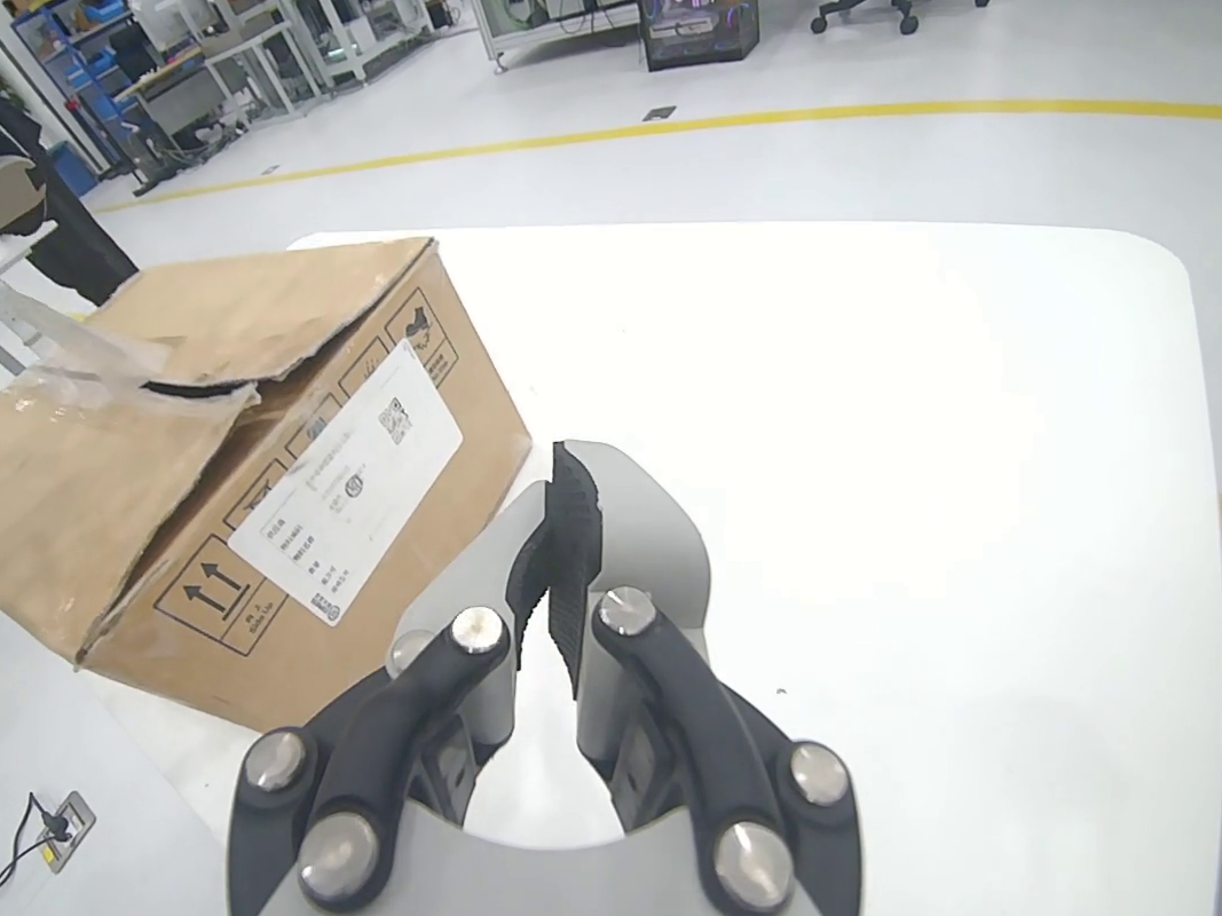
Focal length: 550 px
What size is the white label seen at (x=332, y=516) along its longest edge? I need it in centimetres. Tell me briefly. Probably 12.2 centimetres.
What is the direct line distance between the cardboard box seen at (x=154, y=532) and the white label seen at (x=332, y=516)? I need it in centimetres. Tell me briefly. About 6.9 centimetres, straight-line.
